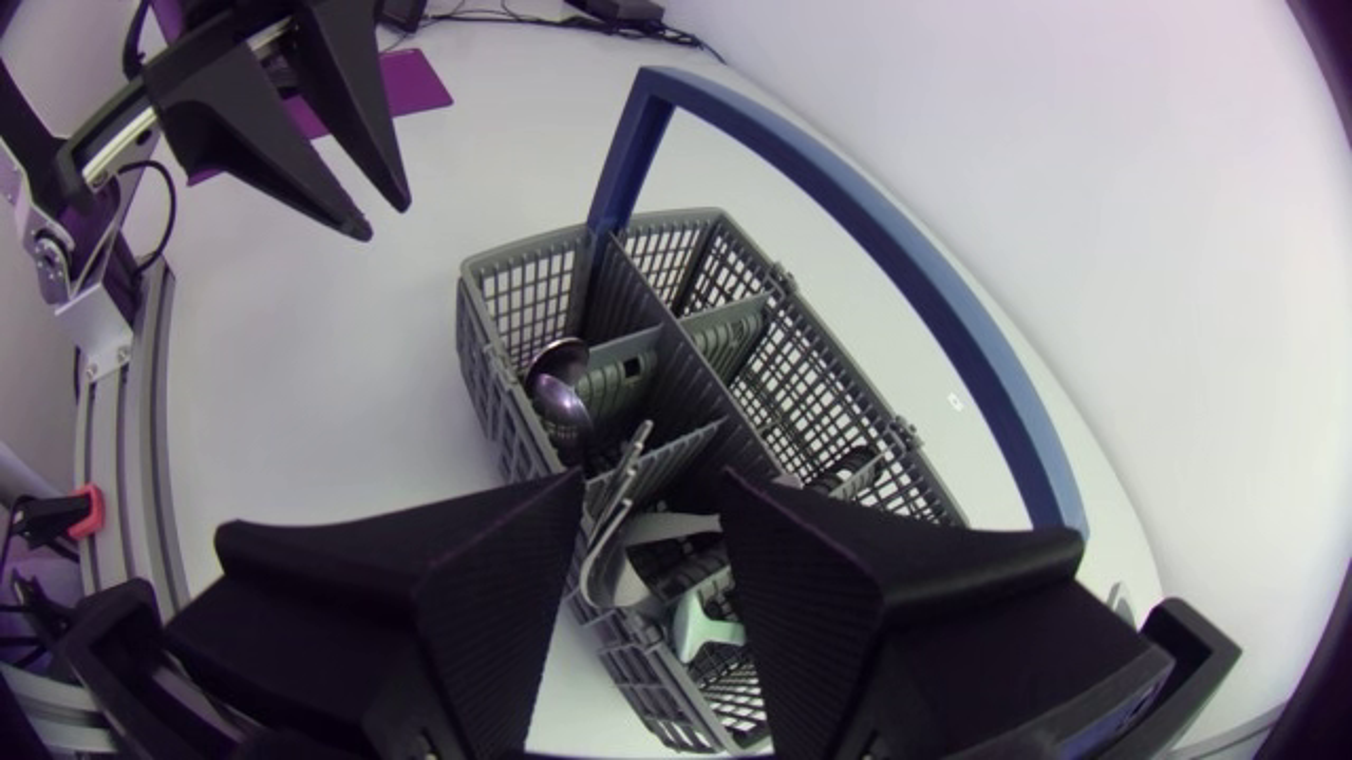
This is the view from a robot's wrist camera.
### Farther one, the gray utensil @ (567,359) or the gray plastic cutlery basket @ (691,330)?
gray plastic cutlery basket

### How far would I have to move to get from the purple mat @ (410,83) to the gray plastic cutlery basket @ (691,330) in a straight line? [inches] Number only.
22.1

